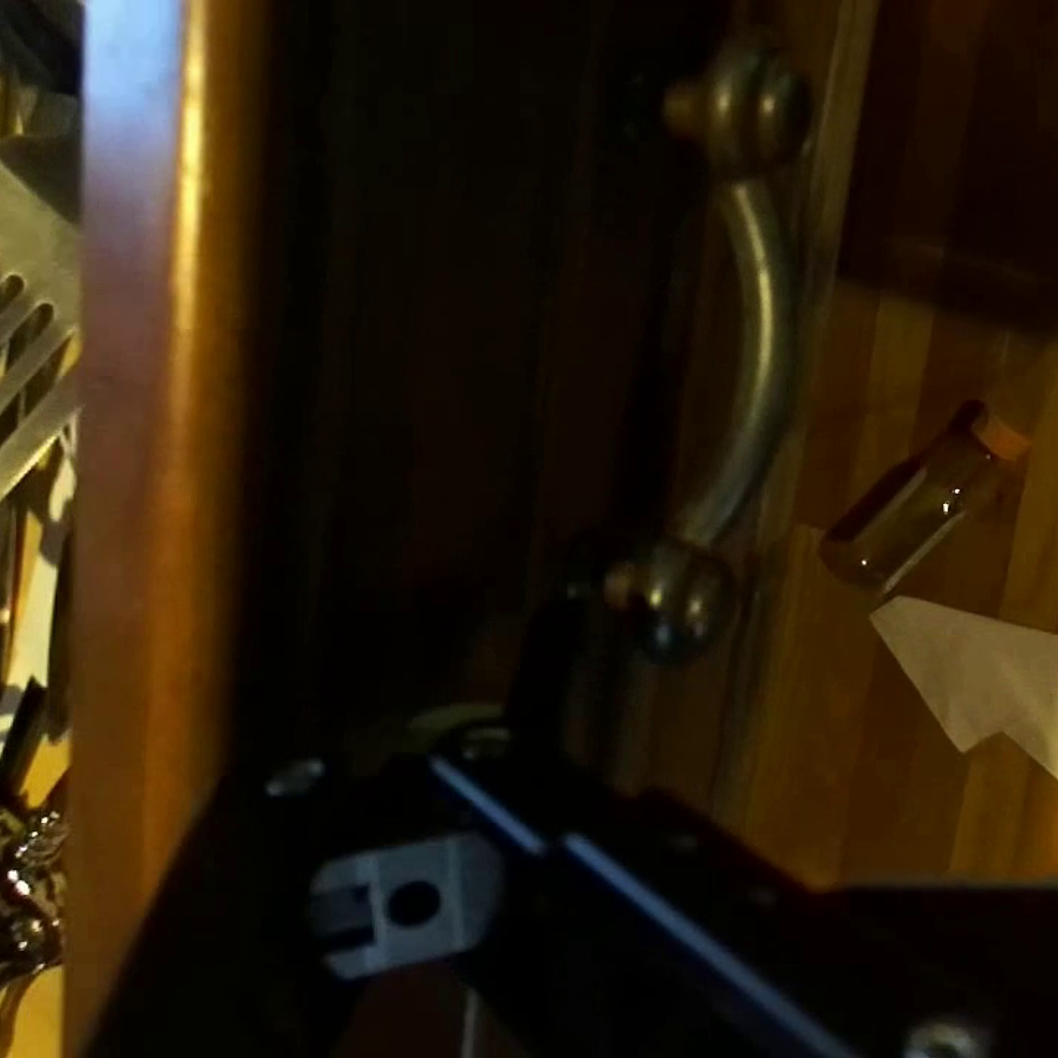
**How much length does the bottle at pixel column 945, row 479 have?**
8.1 inches

